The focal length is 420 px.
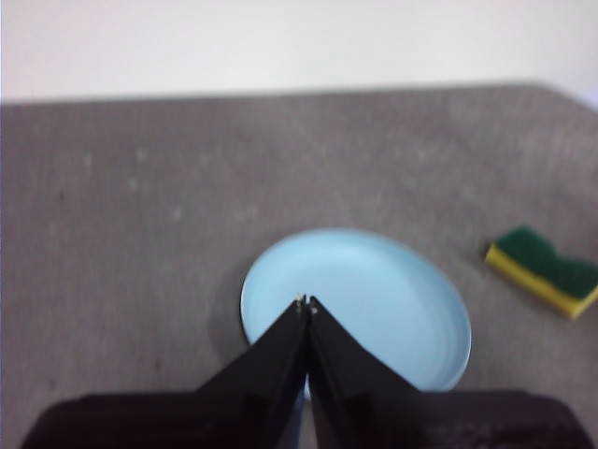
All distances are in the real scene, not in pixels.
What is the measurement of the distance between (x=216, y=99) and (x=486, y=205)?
0.481 meters

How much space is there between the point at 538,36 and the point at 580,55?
0.601 feet

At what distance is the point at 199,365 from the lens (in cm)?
34.1

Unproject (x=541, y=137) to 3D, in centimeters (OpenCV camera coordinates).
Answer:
(43.5, -16.3, 79.0)

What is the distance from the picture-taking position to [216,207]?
1.660 feet

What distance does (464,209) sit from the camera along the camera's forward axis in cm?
57.1

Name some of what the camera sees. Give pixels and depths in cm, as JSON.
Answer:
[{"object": "cloth", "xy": [545, 270], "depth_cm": 45.0}, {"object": "plate", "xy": [360, 309], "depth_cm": 40.2}]

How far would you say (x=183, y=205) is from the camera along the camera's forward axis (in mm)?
501

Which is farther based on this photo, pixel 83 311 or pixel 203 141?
pixel 203 141

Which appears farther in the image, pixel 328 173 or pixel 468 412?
pixel 328 173

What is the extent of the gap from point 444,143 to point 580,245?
0.881 feet

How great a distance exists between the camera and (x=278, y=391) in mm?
81

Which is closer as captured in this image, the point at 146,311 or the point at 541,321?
the point at 146,311

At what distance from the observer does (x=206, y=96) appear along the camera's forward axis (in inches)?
29.73

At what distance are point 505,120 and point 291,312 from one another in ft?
2.781

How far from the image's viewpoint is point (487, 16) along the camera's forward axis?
89.0 cm

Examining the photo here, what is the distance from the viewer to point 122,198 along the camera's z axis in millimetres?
497

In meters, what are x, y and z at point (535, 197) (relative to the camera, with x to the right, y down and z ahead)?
(0.331, -0.039, 0.614)
